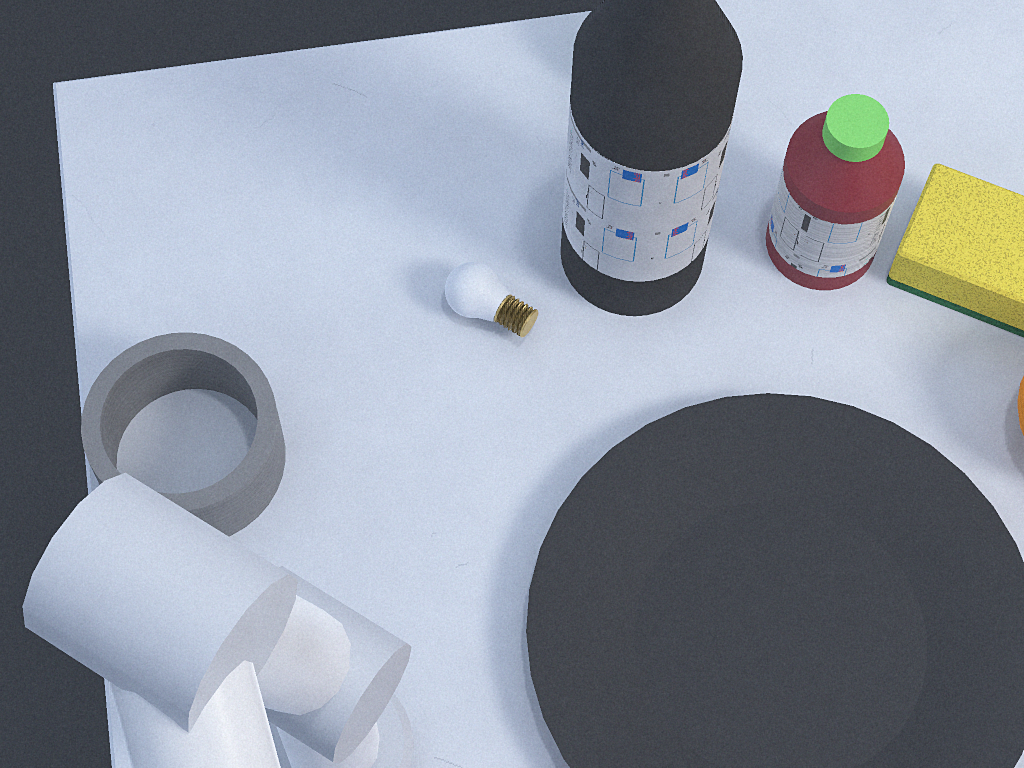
From the camera's viewpoint, the closer of the spot at 309,760 and the bulb at 487,298 is the spot at 309,760.
The photo places the plate at 778,599 at a depth of 101 centimeters.
Seen from the camera, the bottle at 835,194 lies at a depth of 100 centimeters.
The photo places the spot at 106,418 at a depth of 101 centimeters.
From the viewpoint of this photo, the spot at 181,498 is 98 centimeters away.
Between the spot at 681,445 and the spot at 153,15, the one that comes first in depth is the spot at 681,445.
Along the camera's viewing axis, the spot at 786,709 is 98 centimeters out.
The z-distance from the camera to the spot at 29,716 is 187 centimeters.
